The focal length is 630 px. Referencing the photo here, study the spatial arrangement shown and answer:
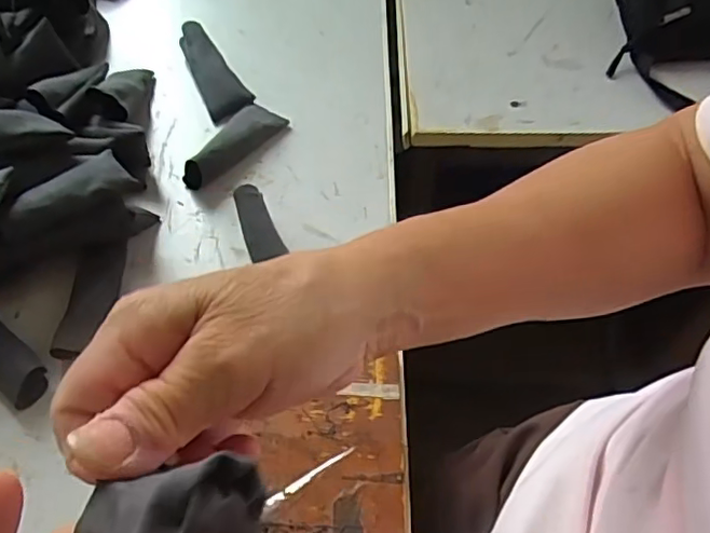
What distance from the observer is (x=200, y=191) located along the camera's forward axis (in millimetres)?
528

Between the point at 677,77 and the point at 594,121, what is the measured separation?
98 millimetres

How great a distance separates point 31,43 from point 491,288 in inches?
18.48

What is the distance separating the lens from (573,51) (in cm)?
63.1

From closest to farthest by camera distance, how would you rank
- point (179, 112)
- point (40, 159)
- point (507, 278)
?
point (507, 278)
point (40, 159)
point (179, 112)

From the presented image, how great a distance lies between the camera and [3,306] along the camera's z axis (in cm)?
45.7

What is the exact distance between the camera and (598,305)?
313 mm

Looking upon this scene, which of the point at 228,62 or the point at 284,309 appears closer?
the point at 284,309

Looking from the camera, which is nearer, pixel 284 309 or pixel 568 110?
pixel 284 309

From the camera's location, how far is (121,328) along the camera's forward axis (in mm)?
182

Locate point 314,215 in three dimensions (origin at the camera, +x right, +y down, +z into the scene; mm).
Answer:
(-34, -42, 518)

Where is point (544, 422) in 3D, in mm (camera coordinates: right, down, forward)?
(131, 110, 456)

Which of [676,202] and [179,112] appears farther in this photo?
[179,112]

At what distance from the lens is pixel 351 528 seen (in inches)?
14.78

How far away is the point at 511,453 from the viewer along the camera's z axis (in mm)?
452

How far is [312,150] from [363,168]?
48 mm

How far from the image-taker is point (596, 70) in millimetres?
619

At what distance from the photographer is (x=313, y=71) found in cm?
60.4

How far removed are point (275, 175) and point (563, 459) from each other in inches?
12.28

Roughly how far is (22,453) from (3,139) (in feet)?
0.735

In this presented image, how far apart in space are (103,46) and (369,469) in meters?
0.500

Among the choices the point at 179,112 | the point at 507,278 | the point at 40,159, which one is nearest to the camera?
the point at 507,278

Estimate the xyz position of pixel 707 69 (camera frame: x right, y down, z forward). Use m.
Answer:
(0.313, -0.176, 0.618)
